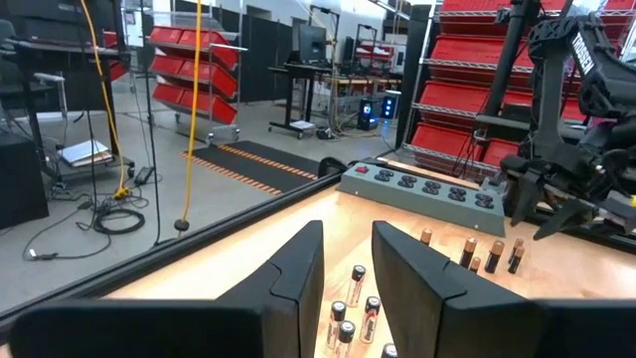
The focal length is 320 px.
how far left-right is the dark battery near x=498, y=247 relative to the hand It's 25.0 cm right.
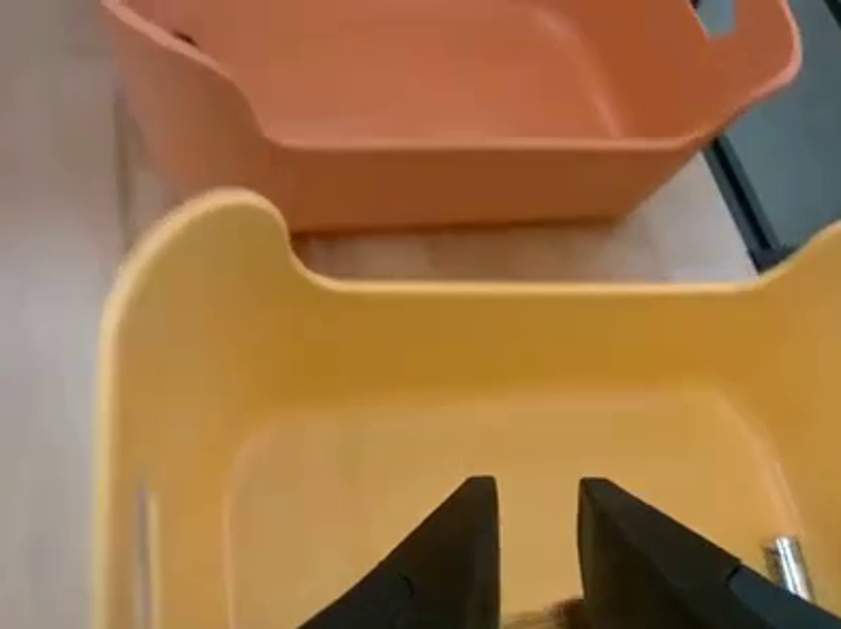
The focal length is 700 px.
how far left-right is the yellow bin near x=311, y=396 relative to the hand It's 5.7 cm left.
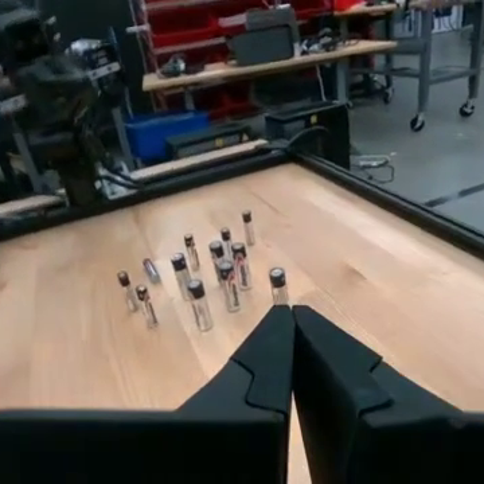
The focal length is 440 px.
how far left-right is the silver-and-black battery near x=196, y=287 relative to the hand It's 5.8 cm left.
